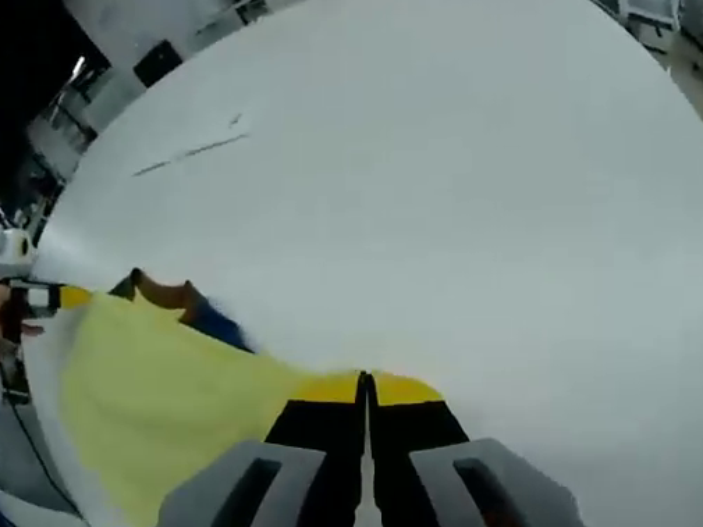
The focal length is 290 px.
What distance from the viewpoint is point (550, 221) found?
0.407 ft

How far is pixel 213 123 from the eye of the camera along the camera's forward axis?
320mm

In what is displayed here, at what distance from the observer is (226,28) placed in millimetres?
1898

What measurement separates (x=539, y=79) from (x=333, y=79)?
19.4 centimetres

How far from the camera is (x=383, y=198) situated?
0.17 metres

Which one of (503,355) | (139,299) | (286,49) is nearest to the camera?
(503,355)

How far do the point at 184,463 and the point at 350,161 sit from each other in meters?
0.23

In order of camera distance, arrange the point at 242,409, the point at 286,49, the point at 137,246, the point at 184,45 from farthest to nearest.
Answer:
the point at 184,45 → the point at 286,49 → the point at 137,246 → the point at 242,409

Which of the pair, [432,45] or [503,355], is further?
[432,45]

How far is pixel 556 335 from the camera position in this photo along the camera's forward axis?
10.4 centimetres

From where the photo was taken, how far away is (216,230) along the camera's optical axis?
0.22 meters

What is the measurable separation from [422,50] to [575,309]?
10.36 inches

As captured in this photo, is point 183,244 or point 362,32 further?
point 362,32

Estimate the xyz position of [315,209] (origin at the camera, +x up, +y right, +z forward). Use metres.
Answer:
(0.034, -0.023, 0.185)

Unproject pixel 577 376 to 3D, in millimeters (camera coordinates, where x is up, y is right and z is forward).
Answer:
(-51, 95, 93)

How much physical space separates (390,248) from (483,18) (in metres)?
0.31

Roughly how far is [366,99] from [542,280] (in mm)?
194

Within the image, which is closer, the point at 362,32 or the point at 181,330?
the point at 181,330

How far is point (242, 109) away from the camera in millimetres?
304

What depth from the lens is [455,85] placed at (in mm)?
190

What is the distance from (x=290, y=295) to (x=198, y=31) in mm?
2919

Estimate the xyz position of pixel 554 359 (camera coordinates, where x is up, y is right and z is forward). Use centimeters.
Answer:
(-4.3, 8.6, 10.0)

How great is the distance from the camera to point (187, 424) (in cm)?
14.3
